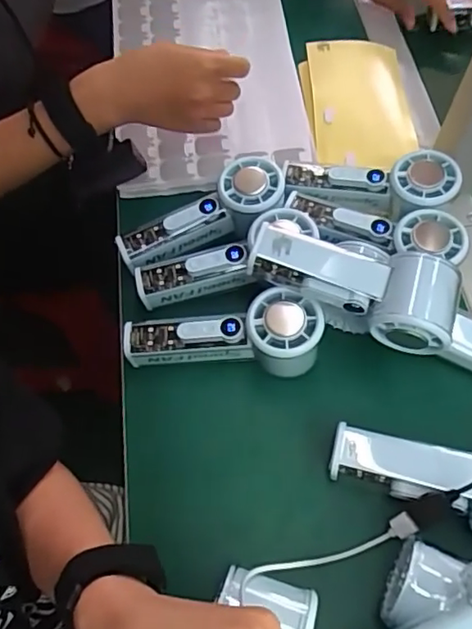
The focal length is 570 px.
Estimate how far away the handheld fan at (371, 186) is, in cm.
49.8
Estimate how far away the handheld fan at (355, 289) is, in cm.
42.0
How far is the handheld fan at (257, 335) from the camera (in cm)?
44.3
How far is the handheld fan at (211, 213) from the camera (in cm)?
48.9
